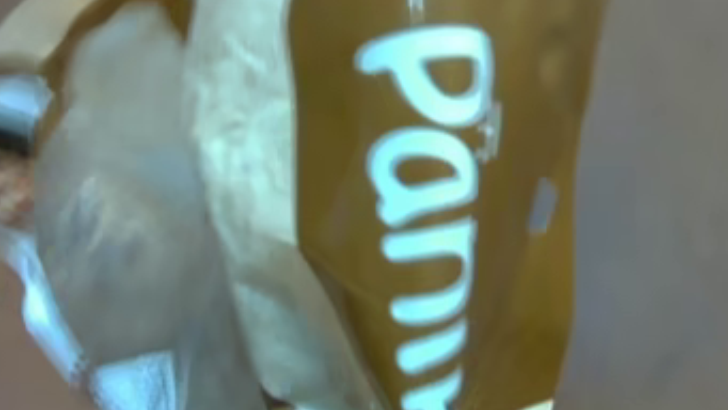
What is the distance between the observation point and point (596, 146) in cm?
27.7

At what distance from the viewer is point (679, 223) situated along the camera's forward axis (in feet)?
0.899

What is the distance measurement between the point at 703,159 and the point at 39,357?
383 mm

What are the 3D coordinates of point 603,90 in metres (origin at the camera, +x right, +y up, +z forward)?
(0.093, 0.044, 0.265)

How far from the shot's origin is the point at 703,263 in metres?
0.277

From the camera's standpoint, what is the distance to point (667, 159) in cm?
26.5

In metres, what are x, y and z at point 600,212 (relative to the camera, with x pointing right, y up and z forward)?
(0.101, -0.003, 0.289)

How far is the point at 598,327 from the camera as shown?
0.316 m

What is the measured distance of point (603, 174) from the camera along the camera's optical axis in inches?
11.04

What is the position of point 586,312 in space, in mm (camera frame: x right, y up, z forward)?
(104, -50, 315)

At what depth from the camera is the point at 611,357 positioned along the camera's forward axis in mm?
320

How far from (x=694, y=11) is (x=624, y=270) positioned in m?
0.113

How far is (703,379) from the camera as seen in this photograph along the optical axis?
0.989 ft

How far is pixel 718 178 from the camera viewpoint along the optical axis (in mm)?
258
